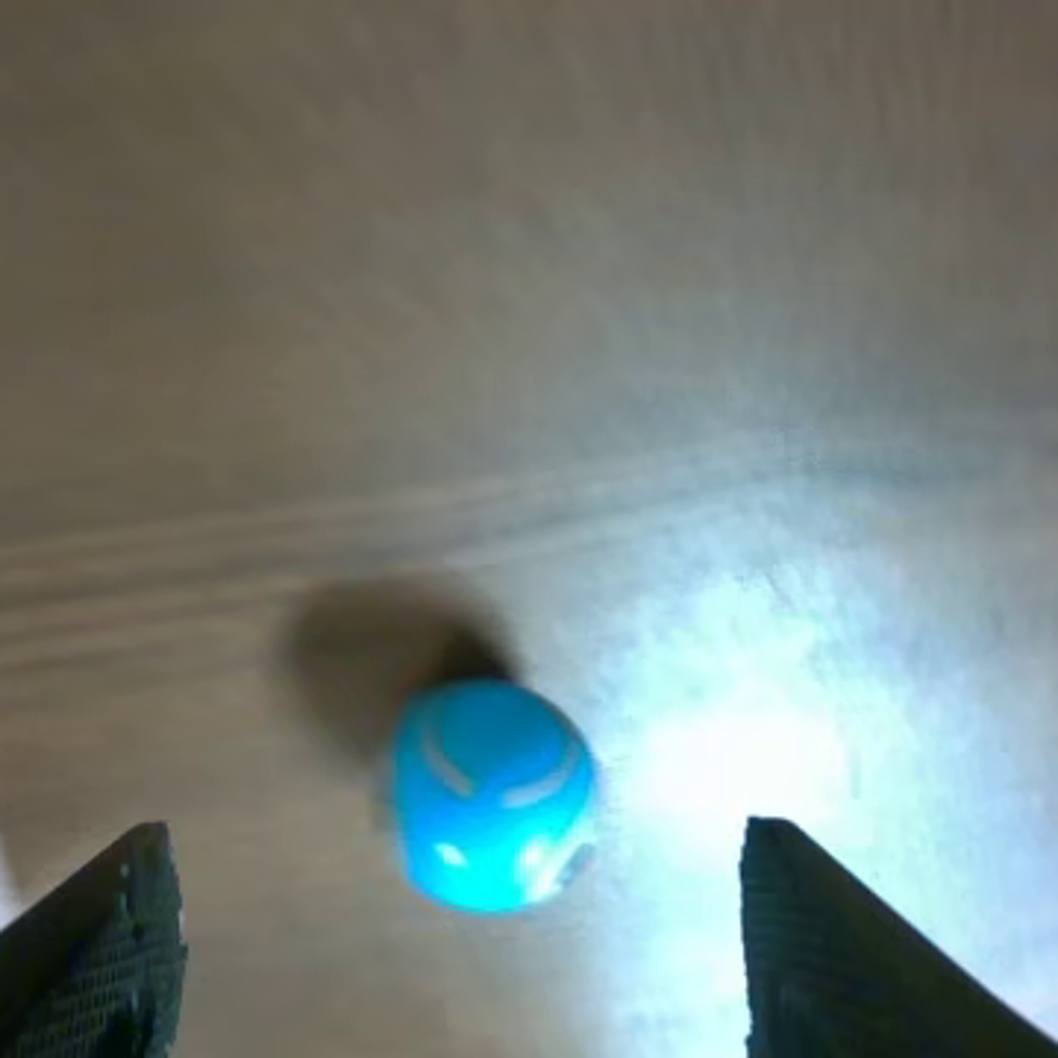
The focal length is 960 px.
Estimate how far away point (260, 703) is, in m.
0.269
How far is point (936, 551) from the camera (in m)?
0.288
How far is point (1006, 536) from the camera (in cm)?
29.0
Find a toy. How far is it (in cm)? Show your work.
Location: (492, 762)
Edge pixels: (493, 680), (493, 912)
Size in pixels = 912 − 680 = 232 px
True size ≈ 5.8 cm
Depth = focal length × true size ÷ size in pixels = 960 × 5.8 ÷ 232 = 24.0 cm
